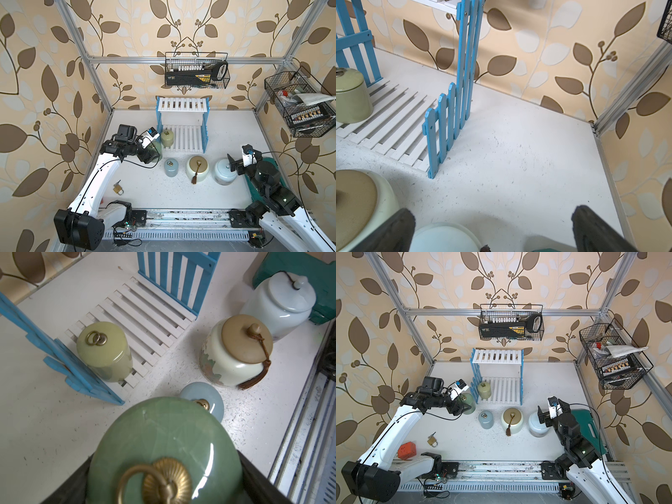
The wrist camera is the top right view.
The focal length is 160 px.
**Question:** Work out how far left or right the yellow-green tea canister located at (343, 95) is from the claw. Answer in m.
**Answer:** 0.294 m to the left.

**Question:** The yellow-green tea canister located at (343, 95): how far in front of the fingers, along the direction the hand points? Answer in m.
**Answer:** 0.249 m.

